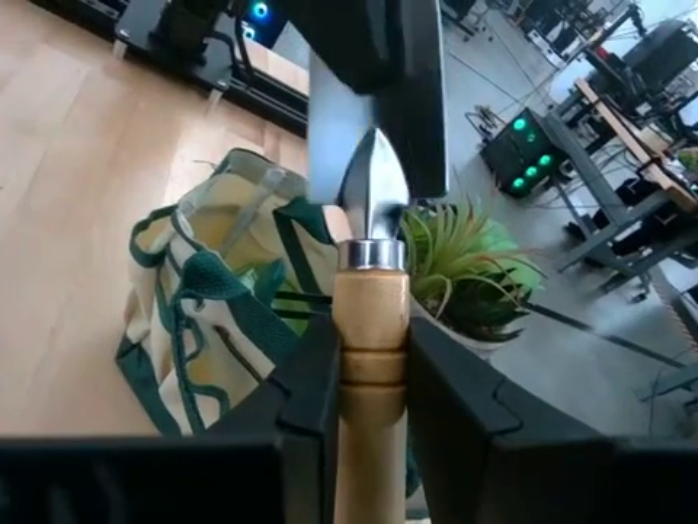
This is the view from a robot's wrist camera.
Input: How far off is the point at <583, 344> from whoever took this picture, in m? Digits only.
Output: 2.722
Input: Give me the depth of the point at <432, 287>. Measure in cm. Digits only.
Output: 31.0
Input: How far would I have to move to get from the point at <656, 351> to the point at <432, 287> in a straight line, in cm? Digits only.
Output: 368.3
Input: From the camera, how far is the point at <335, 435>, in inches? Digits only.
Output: 3.3
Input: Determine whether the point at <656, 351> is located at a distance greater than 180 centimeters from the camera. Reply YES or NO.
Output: YES
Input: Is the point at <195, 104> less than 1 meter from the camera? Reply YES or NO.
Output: YES
